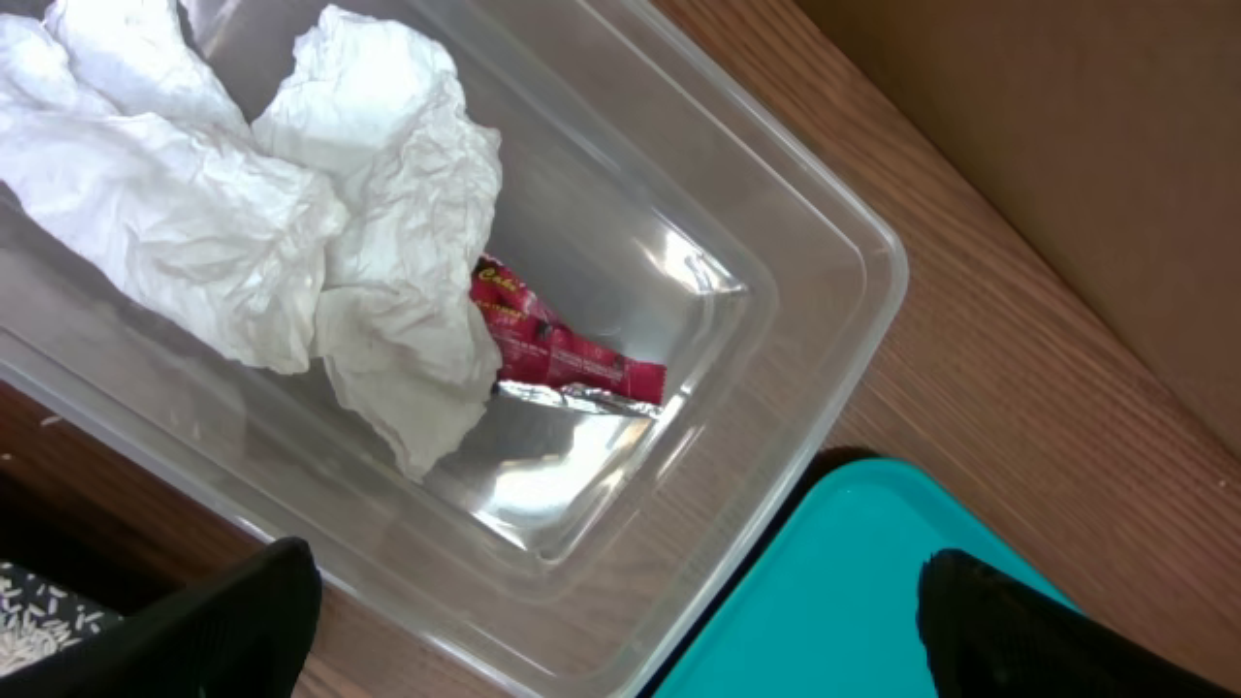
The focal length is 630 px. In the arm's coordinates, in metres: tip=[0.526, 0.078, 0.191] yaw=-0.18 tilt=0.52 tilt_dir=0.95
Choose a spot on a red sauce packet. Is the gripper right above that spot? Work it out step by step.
Red sauce packet: at (553, 359)
Spot straight below the gripper: (517, 430)
Offset right in the picture ≈ 0.012 m
Offset up in the picture ≈ 0.032 m
Picture right, in the arm's axes = (cos(yaw), sin(yaw)) = (cos(-0.18), sin(-0.18)) = (0.984, -0.179)
Picture up, in the arm's axes = (-sin(yaw), cos(yaw)) = (0.179, 0.984)
Move = offset right × picture right + offset up × picture up = 0.012 × (0.984, -0.179) + 0.032 × (0.179, 0.984) = (0.018, 0.029) m
New position = tip + move = (0.526, 0.078) + (0.018, 0.029) = (0.544, 0.107) m
Distance to move = √(0.018² + 0.029²) = 0.034 m
Lined up (within 0.02 m)? 0.034 ≥ 0.02, so no
